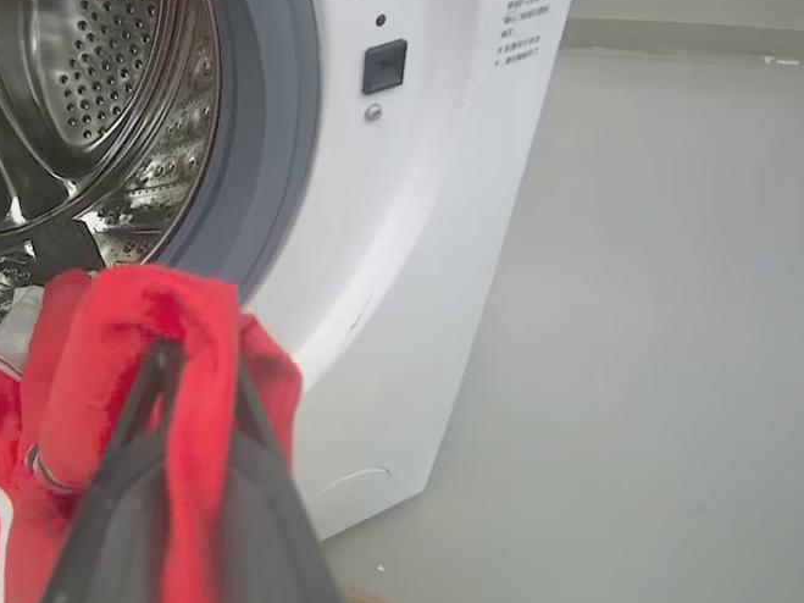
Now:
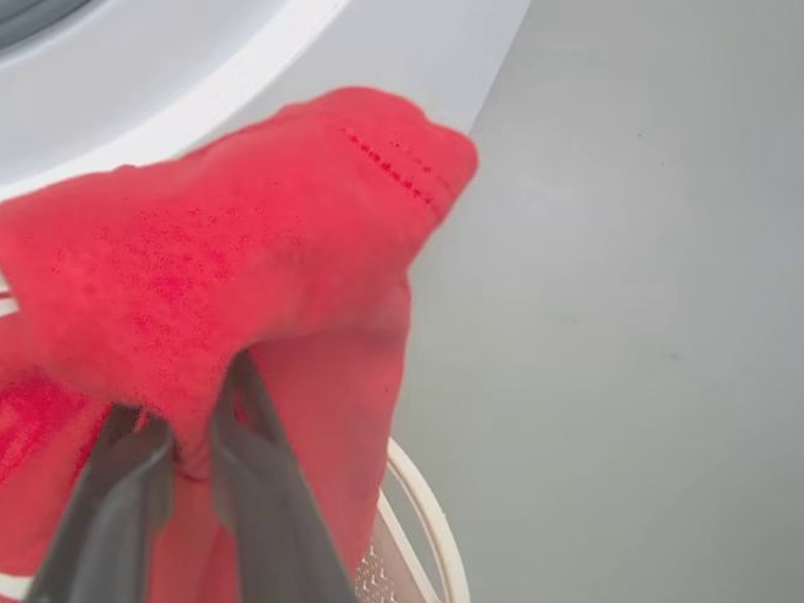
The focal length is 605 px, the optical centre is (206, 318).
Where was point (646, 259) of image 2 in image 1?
[652, 410]
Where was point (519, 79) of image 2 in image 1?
[504, 255]
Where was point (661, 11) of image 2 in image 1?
[619, 169]
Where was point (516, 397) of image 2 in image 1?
[560, 564]
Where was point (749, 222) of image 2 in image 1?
[740, 359]
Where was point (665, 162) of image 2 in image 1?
[651, 313]
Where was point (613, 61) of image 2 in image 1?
[584, 224]
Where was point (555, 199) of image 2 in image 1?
[559, 364]
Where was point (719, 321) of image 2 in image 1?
[731, 462]
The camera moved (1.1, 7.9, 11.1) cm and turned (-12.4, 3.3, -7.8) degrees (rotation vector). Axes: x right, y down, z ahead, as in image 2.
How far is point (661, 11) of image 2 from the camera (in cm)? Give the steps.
In image 1: (619, 169)
Lens distortion: too large to triangulate
Estimated depth ≈ 85.7 cm
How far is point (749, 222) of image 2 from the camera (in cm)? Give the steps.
In image 1: (740, 359)
Lens distortion: too large to triangulate
Estimated depth ≈ 63.2 cm
